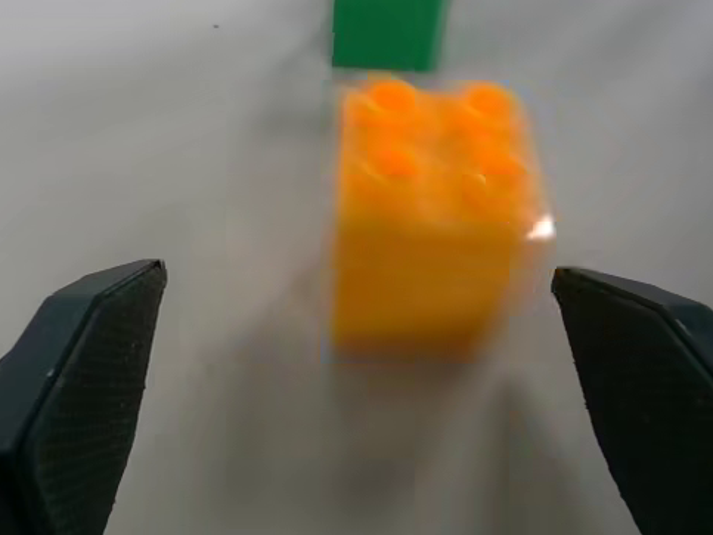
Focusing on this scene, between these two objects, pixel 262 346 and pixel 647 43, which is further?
pixel 647 43

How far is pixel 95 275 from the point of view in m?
0.085

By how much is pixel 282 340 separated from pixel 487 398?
3.9 cm

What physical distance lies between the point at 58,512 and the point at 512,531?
0.220ft

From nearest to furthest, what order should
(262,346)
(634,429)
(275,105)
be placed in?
(634,429), (262,346), (275,105)

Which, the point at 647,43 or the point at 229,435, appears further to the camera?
the point at 647,43

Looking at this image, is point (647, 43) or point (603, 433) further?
point (647, 43)

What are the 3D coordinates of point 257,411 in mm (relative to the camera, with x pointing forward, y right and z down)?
(104, -18, 26)

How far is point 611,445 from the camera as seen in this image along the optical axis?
0.086 meters

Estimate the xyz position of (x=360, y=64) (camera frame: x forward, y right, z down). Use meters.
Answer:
(0.170, 0.001, -0.060)

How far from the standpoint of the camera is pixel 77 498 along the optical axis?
65 millimetres

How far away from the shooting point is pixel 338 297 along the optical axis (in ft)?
0.326

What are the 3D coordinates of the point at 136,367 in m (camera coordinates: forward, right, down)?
(0.086, -0.033, 0.015)

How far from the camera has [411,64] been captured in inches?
6.69

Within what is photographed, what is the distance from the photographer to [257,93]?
0.534ft

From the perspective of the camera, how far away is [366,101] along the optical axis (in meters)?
0.102

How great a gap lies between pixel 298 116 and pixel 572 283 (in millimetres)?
91

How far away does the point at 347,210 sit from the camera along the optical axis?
9.0cm

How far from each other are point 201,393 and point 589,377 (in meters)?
0.065

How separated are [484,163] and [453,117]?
11 millimetres

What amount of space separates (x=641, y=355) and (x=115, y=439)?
2.77 inches

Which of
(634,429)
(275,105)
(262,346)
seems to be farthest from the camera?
(275,105)

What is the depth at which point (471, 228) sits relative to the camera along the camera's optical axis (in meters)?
0.091
